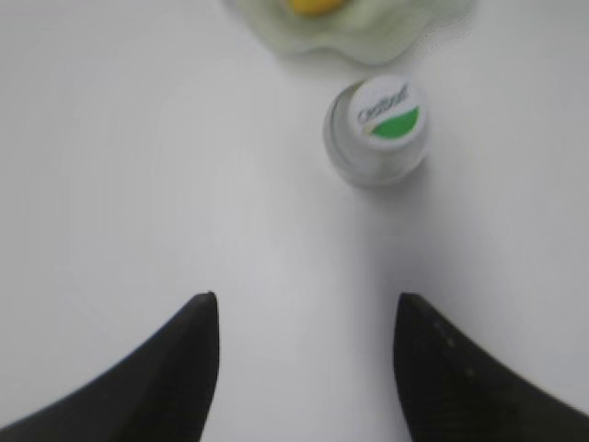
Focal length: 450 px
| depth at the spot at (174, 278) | 36.8 cm |
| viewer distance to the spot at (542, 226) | 33.9 cm |
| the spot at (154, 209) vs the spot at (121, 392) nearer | the spot at (121, 392) |
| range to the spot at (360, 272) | 35.3 cm |
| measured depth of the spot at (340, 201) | 35.3 cm |
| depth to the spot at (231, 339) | 36.4 cm |
